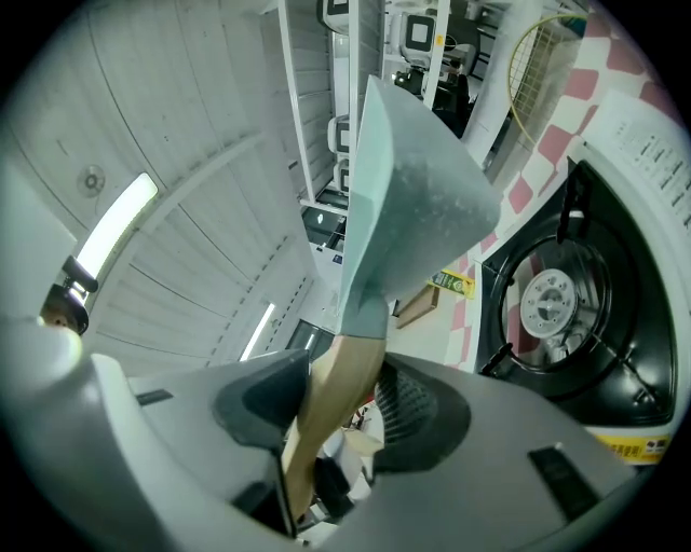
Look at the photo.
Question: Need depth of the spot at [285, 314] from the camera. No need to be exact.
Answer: That's 174 inches.

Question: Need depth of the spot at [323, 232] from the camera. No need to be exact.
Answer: That's 243 inches.

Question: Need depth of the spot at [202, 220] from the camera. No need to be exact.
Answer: That's 57 inches.

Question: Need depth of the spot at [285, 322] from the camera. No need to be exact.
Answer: That's 174 inches.

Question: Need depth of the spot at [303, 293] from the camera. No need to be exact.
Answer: That's 190 inches.

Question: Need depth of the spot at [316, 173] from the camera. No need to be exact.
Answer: That's 57 inches.

